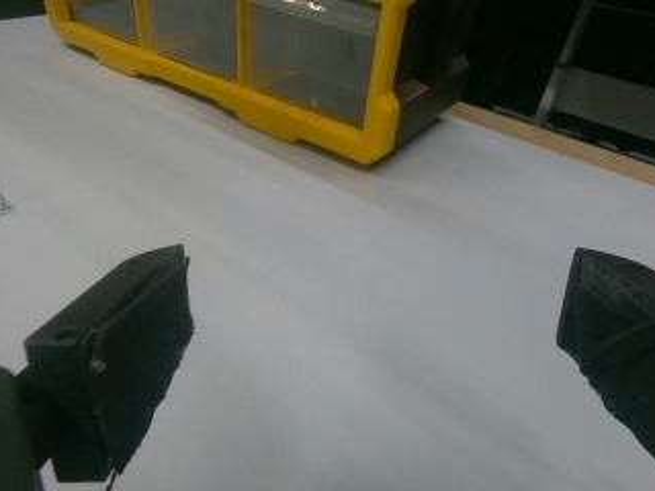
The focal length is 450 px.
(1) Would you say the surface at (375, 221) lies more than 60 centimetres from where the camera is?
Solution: No
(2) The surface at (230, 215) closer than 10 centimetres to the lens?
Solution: No
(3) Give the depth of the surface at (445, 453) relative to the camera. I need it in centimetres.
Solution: 16.3 centimetres
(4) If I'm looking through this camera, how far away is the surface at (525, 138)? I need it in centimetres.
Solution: 44.0 centimetres
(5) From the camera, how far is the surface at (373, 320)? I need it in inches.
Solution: 8.3 inches
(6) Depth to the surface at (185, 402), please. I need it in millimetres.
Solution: 170 millimetres
